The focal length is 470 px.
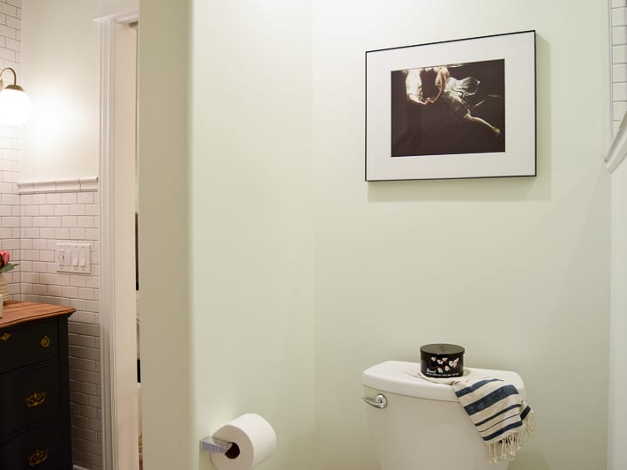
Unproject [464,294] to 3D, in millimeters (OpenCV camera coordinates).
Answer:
(488, 191, 1525)

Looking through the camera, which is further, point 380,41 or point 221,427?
point 380,41

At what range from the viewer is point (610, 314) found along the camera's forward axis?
1355 mm

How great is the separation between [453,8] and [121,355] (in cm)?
190

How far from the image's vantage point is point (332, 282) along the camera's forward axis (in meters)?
1.70

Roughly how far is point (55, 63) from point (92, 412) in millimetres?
1616

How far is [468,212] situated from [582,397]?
64 centimetres

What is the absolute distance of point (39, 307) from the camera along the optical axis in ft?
6.86

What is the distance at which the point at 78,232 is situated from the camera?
85.2 inches

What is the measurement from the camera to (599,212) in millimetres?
1373

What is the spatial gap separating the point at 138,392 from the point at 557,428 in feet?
5.85

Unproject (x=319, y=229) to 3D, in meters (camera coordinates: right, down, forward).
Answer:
(0.02, -0.02, 1.72)

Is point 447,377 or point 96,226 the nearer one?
point 447,377

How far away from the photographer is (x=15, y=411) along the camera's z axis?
1.86 meters

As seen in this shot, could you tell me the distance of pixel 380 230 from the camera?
5.36 ft

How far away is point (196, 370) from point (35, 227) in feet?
5.34

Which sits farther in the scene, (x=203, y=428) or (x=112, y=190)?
(x=112, y=190)

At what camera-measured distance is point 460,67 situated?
1505 millimetres

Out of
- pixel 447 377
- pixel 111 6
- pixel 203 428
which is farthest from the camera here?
pixel 111 6

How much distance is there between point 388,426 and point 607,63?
48.0 inches

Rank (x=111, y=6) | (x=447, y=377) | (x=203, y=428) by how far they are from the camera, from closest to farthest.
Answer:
(x=203, y=428) → (x=447, y=377) → (x=111, y=6)

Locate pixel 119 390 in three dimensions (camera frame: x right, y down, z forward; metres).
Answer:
(-0.85, 0.68, 2.08)

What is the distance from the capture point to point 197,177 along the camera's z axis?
3.64 ft
